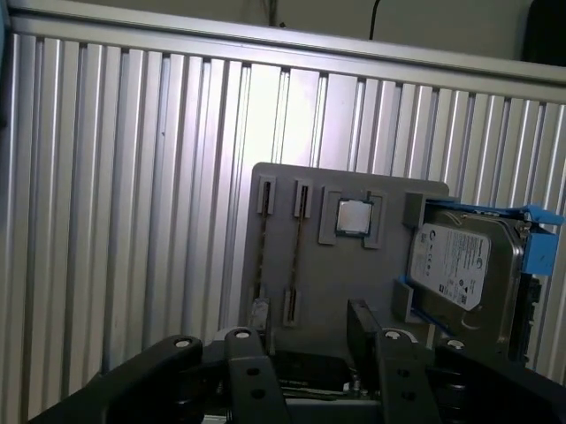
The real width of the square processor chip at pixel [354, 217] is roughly 3.2cm.
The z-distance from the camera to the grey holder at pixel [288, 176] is 35.0cm.
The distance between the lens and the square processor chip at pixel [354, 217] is 34.7cm.
